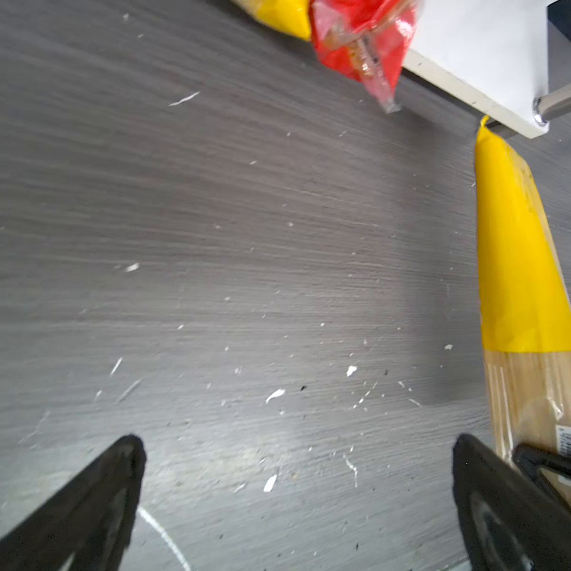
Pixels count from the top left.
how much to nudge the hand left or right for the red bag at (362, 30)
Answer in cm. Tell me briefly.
Should be 4.3cm to the right.
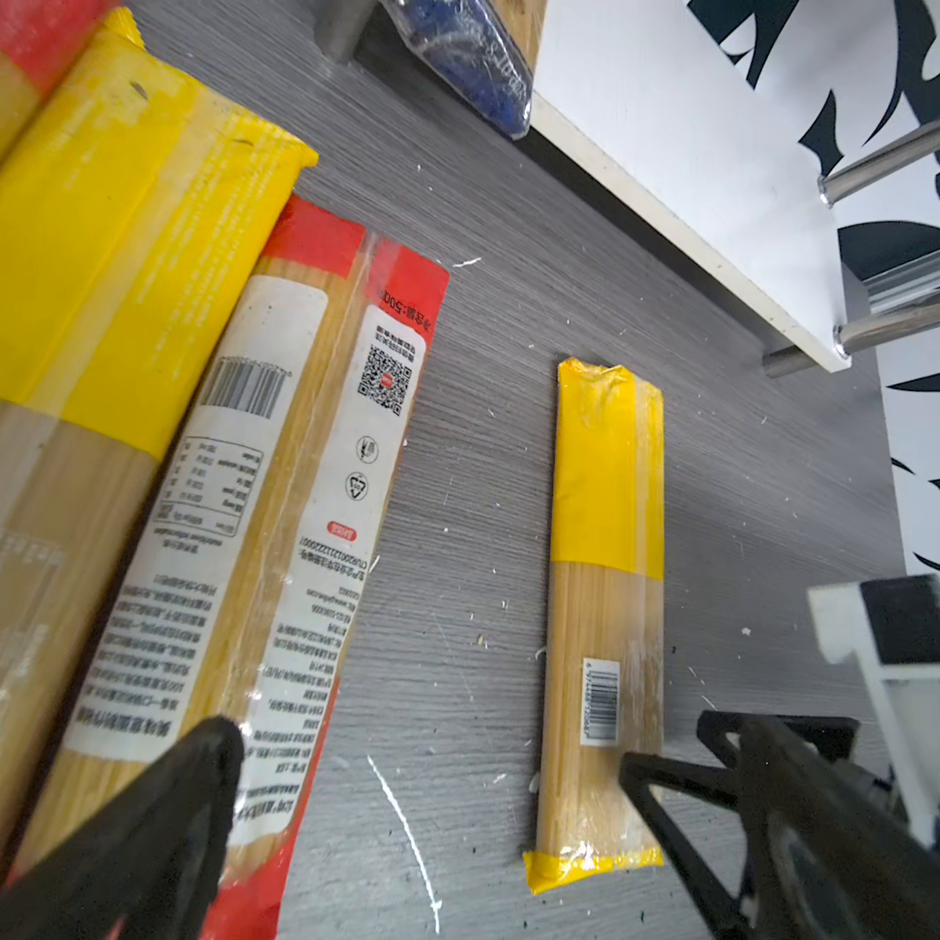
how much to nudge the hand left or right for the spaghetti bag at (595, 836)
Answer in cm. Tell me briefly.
Should be 5.9cm to the right.
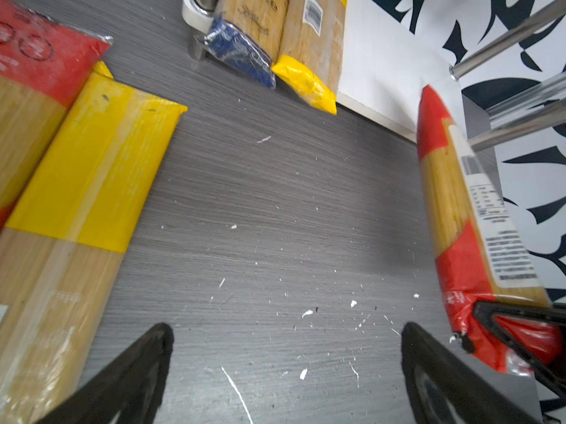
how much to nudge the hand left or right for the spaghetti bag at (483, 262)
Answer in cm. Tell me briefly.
Should be 19.6cm to the right.
